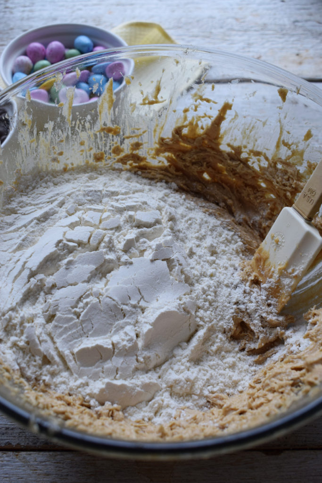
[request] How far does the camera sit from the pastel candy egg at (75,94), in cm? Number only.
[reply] 48.6
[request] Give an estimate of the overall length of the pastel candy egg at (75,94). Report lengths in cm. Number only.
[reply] 2.5
